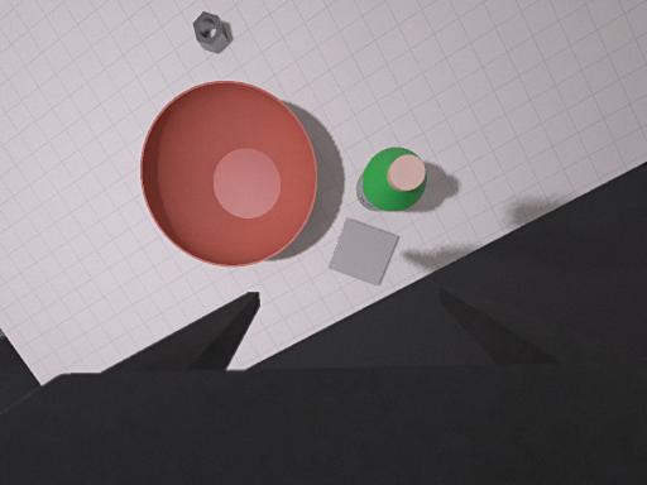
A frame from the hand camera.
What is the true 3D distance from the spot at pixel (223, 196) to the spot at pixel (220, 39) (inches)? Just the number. 8.6
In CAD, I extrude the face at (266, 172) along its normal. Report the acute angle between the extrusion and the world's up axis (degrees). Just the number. 0
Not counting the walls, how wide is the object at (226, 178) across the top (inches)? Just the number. 8.9
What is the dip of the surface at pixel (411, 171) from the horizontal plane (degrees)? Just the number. 0
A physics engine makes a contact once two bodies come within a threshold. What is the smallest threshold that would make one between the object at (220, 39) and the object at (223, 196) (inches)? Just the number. 3.4
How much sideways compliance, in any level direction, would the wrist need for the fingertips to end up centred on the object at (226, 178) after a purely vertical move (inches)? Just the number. 6.8
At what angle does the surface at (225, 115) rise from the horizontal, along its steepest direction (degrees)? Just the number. 44
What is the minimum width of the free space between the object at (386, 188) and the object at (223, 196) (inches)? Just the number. 2.1
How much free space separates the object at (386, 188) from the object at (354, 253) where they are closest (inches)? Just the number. 0.9
